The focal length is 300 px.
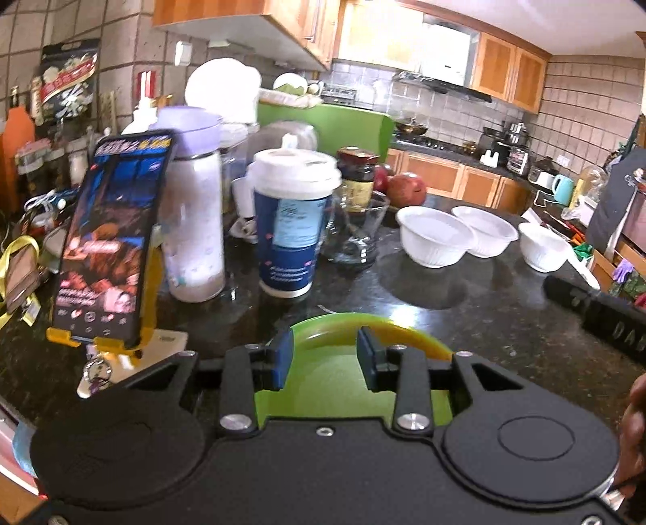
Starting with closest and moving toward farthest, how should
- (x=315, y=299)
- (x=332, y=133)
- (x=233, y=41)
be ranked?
(x=315, y=299) → (x=332, y=133) → (x=233, y=41)

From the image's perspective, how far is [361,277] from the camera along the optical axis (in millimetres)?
388

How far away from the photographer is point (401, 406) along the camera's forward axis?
66mm

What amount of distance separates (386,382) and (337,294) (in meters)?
0.253

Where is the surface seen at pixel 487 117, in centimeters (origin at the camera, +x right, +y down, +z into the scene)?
(175.3, -157.0, 263.7)

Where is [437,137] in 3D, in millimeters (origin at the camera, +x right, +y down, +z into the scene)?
(1207, -1341, 2874)

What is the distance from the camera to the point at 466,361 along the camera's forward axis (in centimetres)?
8.5

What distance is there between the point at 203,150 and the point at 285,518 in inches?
10.25

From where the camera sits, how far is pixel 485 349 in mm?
297

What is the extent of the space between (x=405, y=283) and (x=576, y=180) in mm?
2499

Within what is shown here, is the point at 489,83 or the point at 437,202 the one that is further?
the point at 489,83

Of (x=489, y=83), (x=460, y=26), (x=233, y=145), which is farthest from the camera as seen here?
(x=489, y=83)

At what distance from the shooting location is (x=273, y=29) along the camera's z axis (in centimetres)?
72.3

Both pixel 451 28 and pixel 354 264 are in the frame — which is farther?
pixel 451 28

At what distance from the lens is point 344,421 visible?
6.1 centimetres

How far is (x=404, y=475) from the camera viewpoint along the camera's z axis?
4.4cm

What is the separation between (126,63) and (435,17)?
2690 millimetres

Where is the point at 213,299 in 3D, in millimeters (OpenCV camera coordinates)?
(-123, 40, 315)

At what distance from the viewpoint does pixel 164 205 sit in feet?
0.807

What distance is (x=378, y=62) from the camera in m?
2.273

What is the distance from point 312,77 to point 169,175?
9.437ft

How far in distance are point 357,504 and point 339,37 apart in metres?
2.967

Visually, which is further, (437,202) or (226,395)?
(437,202)
